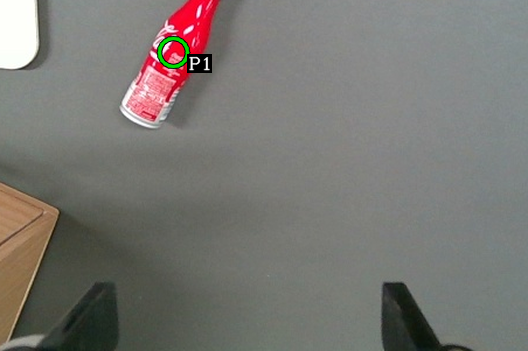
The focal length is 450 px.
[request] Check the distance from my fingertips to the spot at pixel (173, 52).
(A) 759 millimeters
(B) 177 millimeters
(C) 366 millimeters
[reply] (C) 366 millimeters
